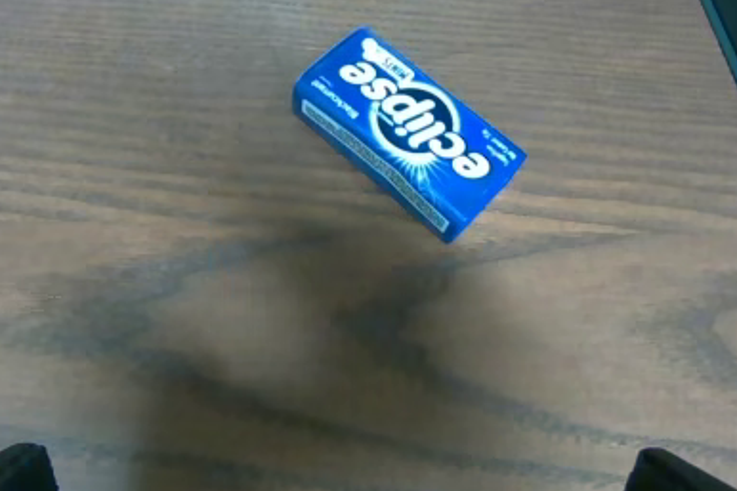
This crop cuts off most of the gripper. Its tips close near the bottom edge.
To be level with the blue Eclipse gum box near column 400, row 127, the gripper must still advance 5.4 inches.
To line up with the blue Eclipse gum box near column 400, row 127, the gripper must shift right.
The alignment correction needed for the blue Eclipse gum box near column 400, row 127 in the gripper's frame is 0.9 inches right and 0.8 inches up.
